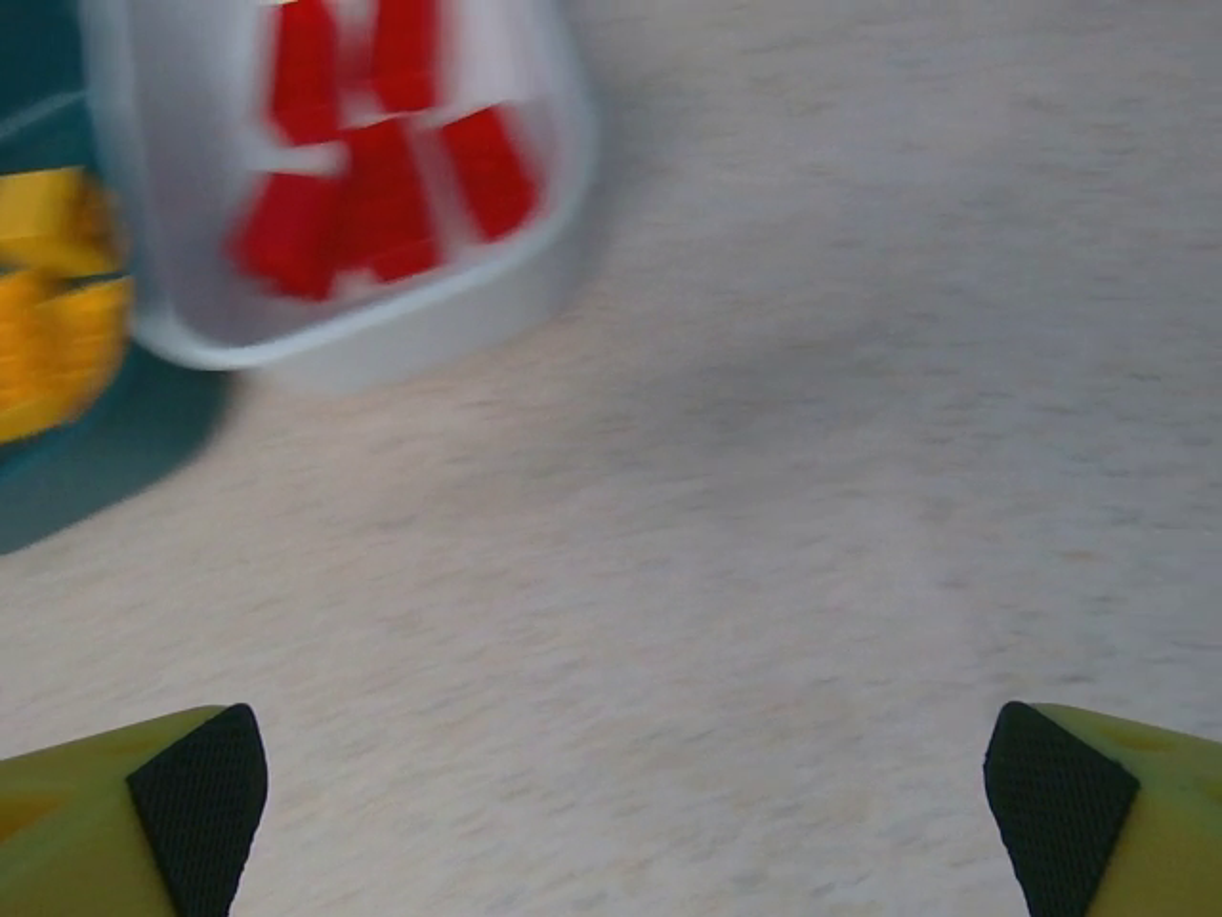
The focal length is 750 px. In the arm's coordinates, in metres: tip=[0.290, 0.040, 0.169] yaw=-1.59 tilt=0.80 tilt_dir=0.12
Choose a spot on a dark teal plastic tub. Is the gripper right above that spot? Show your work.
Dark teal plastic tub: at (159, 411)
Spot straight below the gripper: (698, 728)
Offset right in the image ≈ -0.192 m
Offset up in the image ≈ 0.112 m
Image right, in the arm's axes = (cos(yaw), sin(yaw)) = (cos(-1.59), sin(-1.59)) = (-0.019, -1.000)
Image up, in the arm's axes = (-sin(yaw), cos(yaw)) = (1.000, -0.019)
Move = offset right · image right + offset up · image up = -0.192 · (-0.019, -1.000) + 0.112 · (1.000, -0.019) = (0.116, 0.190) m
Target = tip + move = (0.290, 0.040) + (0.116, 0.190) = (0.406, 0.230) m
Distance to move = √(0.116² + 0.190²) = 0.223 m
Lined up (within 0.02 m)? 0.223 ≥ 0.02, so no
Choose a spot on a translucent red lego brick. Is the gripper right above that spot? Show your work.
Translucent red lego brick: at (499, 186)
Spot straight below the gripper: (698, 728)
Offset right in the image ≈ -0.066 m
Offset up in the image ≈ 0.198 m
Image right, in the arm's axes = (cos(yaw), sin(yaw)) = (cos(-1.59), sin(-1.59)) = (-0.019, -1.000)
Image up, in the arm's axes = (-sin(yaw), cos(yaw)) = (1.000, -0.019)
Move = offset right · image right + offset up · image up = -0.066 · (-0.019, -1.000) + 0.198 · (1.000, -0.019) = (0.199, 0.062) m
Target = tip + move = (0.290, 0.040) + (0.199, 0.062) = (0.489, 0.102) m
Distance to move = √(0.199² + 0.062²) = 0.208 m
Lined up (within 0.02 m)? 0.208 ≥ 0.02, so no
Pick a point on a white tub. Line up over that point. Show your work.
White tub: at (176, 65)
Spot straight below the gripper: (698, 728)
Offset right in the image ≈ -0.224 m
Offset up in the image ≈ 0.289 m
Image right, in the arm's axes = (cos(yaw), sin(yaw)) = (cos(-1.59), sin(-1.59)) = (-0.019, -1.000)
Image up, in the arm's axes = (-sin(yaw), cos(yaw)) = (1.000, -0.019)
Move = offset right · image right + offset up · image up = -0.224 · (-0.019, -1.000) + 0.289 · (1.000, -0.019) = (0.293, 0.219) m
Target = tip + move = (0.290, 0.040) + (0.293, 0.219) = (0.583, 0.259) m
Distance to move = √(0.293² + 0.219²) = 0.366 m
Lined up before the move (within 0.02 m)? 0.366 ≥ 0.02, so no
